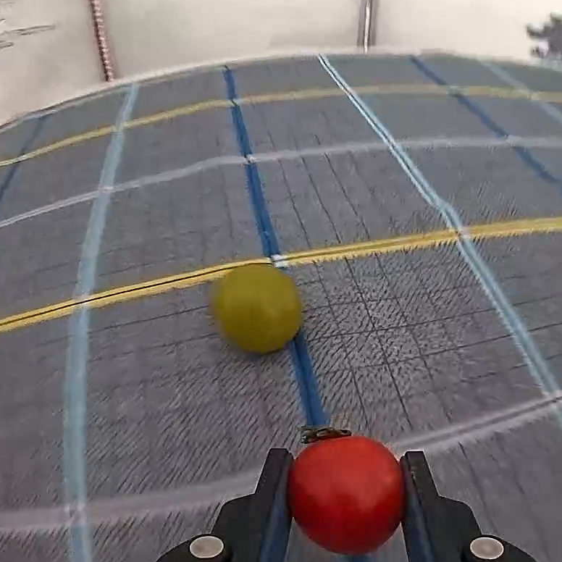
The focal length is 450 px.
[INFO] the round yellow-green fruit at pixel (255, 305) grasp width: 3.4 centimetres
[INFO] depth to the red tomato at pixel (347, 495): 9.8 centimetres
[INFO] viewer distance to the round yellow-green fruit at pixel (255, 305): 16.6 centimetres
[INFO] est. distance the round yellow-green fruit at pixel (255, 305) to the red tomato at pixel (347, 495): 9.0 centimetres
